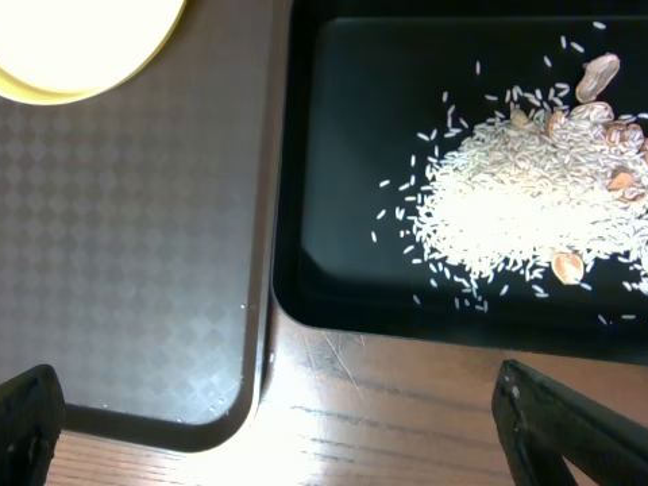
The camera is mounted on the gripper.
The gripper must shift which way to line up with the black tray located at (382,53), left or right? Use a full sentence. The black tray located at (382,53) lies to the gripper's right.
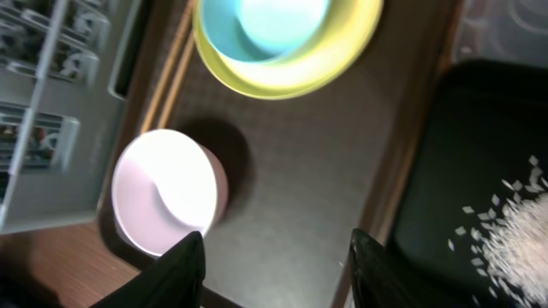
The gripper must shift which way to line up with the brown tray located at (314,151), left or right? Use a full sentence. The brown tray located at (314,151) lies to the gripper's right.
